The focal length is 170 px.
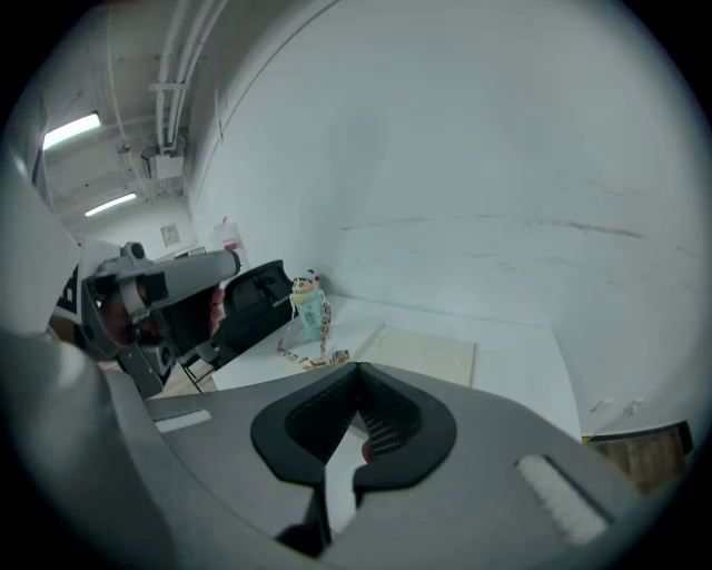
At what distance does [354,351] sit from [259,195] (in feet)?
3.501

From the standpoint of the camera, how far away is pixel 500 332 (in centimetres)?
39.6

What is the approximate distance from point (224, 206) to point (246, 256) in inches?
25.43

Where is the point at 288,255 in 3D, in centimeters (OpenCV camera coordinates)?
(-41.1, -14.1, 95.7)

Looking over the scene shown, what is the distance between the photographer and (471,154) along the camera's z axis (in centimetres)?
32.1

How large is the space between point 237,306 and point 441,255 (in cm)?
73.2

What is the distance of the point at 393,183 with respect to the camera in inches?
18.57

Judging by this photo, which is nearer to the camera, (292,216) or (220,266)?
(220,266)

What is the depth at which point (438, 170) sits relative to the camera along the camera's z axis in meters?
0.386

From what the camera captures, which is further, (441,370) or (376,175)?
(376,175)

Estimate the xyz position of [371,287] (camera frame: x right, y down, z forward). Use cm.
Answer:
(5.6, 3.6, 68.2)

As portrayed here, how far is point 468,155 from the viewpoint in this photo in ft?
1.065

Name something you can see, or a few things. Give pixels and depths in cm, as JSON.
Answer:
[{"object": "lid", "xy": [421, 352], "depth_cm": 32.7}]

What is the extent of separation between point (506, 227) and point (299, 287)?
23.24 inches

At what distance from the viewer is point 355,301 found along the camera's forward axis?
74.1 centimetres

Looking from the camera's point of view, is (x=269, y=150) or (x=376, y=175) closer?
(x=376, y=175)

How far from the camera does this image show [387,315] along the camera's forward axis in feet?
1.961

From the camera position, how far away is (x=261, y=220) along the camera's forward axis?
1004mm
